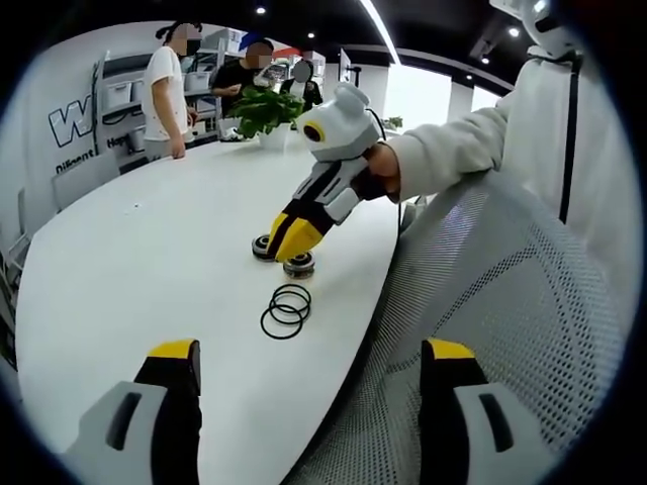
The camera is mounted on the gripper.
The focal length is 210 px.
Question: Which one is more distant from the lens: point (x=259, y=380) or point (x=142, y=195)?
Answer: point (x=142, y=195)

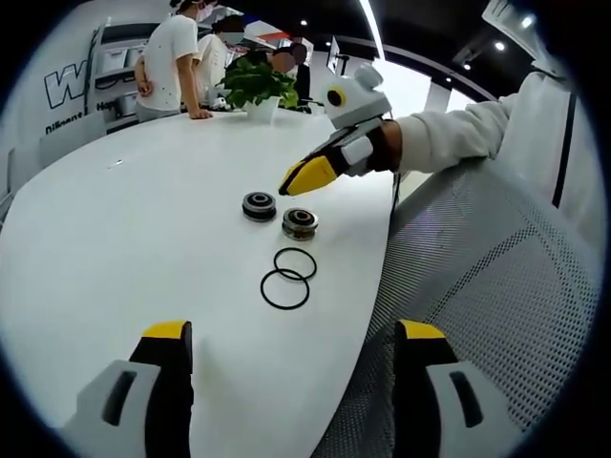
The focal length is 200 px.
Question: Which one is more distant from the lens: point (x=285, y=325) or point (x=386, y=129)?
Answer: point (x=386, y=129)

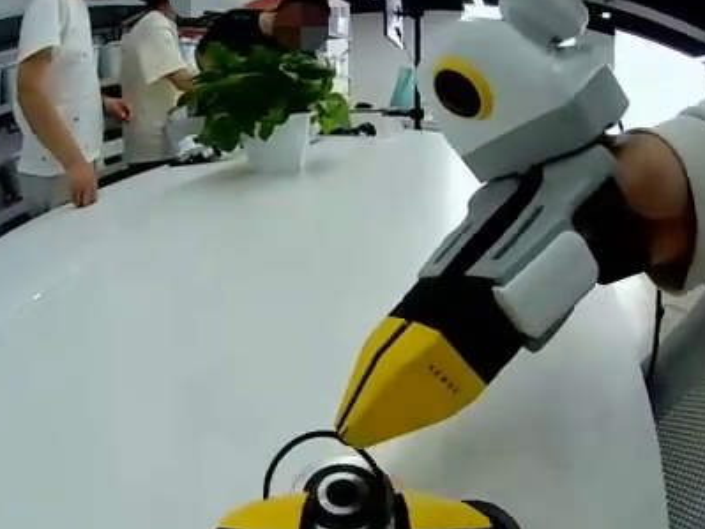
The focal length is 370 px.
Question: Which one is more distant from the lens: point (x=530, y=128) or point (x=242, y=130)?
Answer: point (x=242, y=130)

